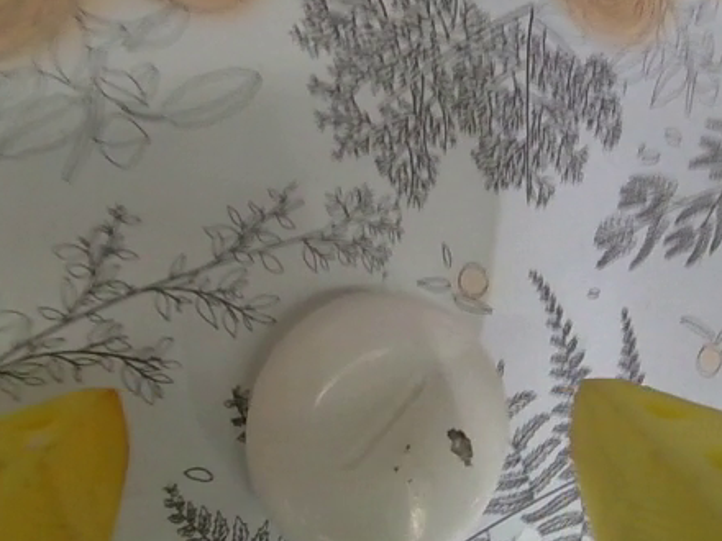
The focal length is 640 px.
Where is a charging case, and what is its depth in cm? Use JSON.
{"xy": [373, 445], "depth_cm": 11.1}
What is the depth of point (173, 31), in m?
0.123
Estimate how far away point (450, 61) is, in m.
0.145
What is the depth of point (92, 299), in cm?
11.3
